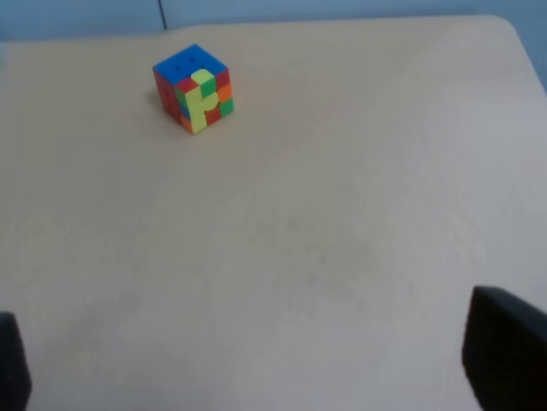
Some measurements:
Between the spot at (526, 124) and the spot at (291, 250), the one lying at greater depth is the spot at (526, 124).
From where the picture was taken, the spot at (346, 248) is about 46 centimeters away.
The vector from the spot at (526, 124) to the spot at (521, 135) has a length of 2 centimeters.
